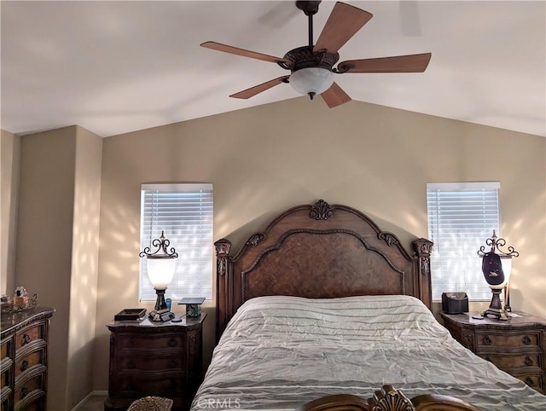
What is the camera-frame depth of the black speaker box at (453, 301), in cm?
341.2
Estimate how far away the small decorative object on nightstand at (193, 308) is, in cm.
332.0
